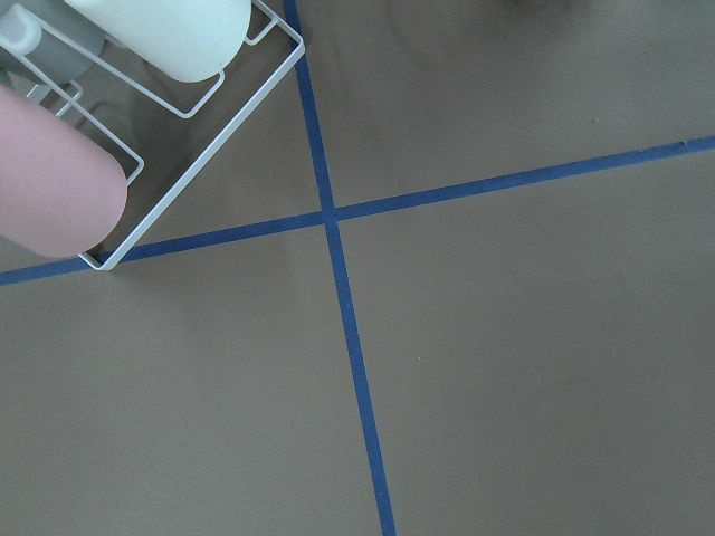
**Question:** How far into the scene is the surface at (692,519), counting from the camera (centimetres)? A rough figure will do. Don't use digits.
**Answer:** thirty-seven centimetres

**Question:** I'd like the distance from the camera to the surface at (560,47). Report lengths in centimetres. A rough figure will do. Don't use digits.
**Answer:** thirty-nine centimetres

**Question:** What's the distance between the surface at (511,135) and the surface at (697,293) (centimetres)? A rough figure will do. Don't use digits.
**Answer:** eighteen centimetres

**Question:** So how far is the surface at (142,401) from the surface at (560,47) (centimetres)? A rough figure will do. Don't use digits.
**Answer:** forty-one centimetres

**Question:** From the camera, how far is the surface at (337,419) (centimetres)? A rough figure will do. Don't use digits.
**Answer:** thirty-eight centimetres

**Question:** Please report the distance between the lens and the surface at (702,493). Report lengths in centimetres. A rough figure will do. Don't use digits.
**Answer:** thirty-seven centimetres

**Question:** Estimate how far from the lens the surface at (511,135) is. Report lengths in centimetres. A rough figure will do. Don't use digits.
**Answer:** thirty-nine centimetres

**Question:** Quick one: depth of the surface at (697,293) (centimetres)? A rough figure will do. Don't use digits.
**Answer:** thirty-eight centimetres

